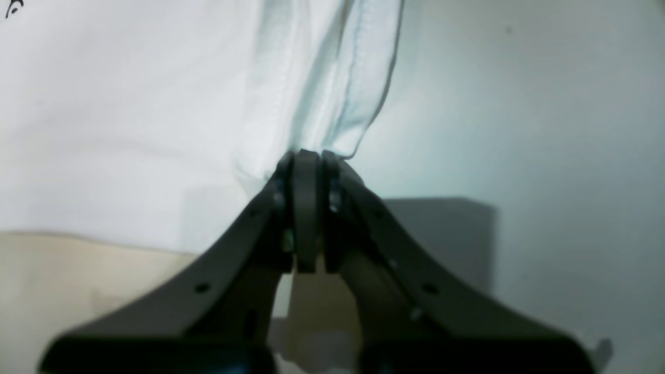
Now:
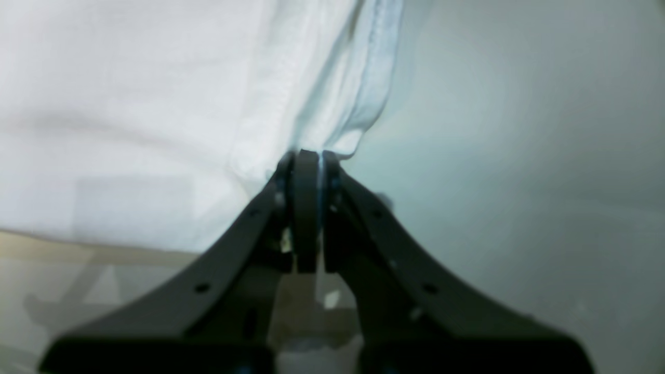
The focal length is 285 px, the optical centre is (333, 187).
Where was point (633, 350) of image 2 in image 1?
out of view
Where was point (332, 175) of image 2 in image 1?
on the gripper
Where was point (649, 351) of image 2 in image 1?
out of view
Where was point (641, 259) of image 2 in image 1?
out of view
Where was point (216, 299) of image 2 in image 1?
on the gripper
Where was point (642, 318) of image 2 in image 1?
out of view
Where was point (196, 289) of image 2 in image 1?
on the gripper
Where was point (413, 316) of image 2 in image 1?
on the gripper
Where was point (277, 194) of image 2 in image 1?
on the gripper
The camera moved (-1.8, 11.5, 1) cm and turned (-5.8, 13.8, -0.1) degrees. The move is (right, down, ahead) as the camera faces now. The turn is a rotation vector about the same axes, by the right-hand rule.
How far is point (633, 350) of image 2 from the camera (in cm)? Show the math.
Match in image 1: out of view, so can't triangulate
Estimated depth ≈ 13.5 cm
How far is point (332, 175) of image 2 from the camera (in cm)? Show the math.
Match in image 1: it moves with the camera, so can't triangulate
Estimated depth ≈ 10.1 cm
